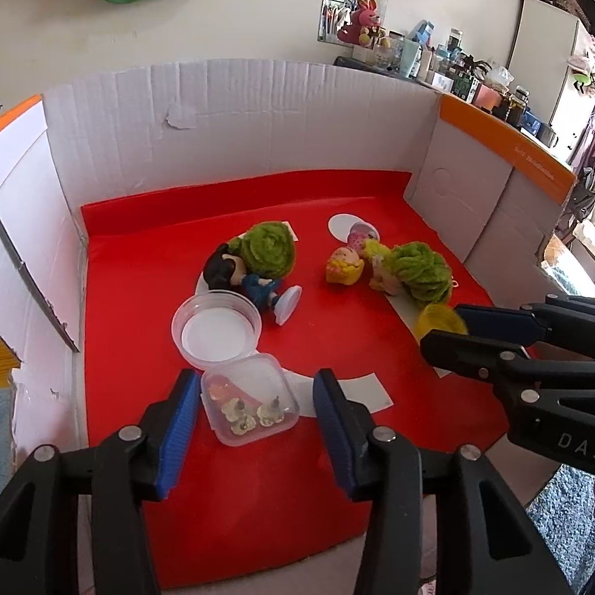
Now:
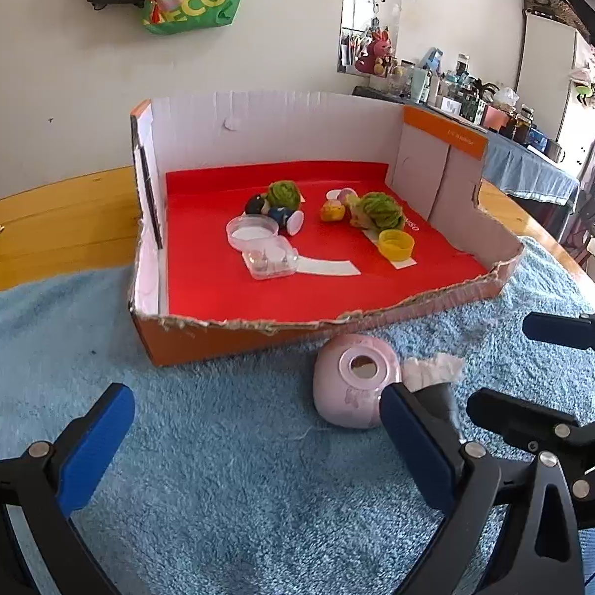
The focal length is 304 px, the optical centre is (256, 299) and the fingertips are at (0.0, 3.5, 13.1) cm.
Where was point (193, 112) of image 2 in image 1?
[115, 103]
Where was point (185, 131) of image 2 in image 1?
[103, 136]
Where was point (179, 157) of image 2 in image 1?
[98, 179]
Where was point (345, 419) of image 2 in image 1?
out of view
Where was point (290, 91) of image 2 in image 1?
[276, 60]
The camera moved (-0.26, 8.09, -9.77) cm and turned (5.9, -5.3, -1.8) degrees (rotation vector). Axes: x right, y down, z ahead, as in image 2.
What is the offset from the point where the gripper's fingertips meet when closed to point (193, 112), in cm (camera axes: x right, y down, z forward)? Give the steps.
Match in image 1: (115, 103)
Lens distortion: too large to triangulate
Estimated depth ≈ 24.0 cm
Right of the camera ≈ -5.9 cm
Down from the camera ≈ -17.5 cm
From the fingertips = (right, down, depth) − fingertips = (-5.9, -17.5, 24.0) − (0.0, 3.5, 13.1) = (-5.9, -21.0, 10.9) cm
Between the fingers? no
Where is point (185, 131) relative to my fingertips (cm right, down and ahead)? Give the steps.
Match in image 1: (103, 136)
Lens distortion: too large to triangulate
Estimated depth ≈ 25.0 cm
Right of the camera ≈ -6.7 cm
Down from the camera ≈ -15.9 cm
From the fingertips = (right, down, depth) − fingertips = (-6.7, -15.9, 25.0) − (0.0, 3.5, 13.1) = (-6.7, -19.4, 11.9) cm
Between the fingers? no
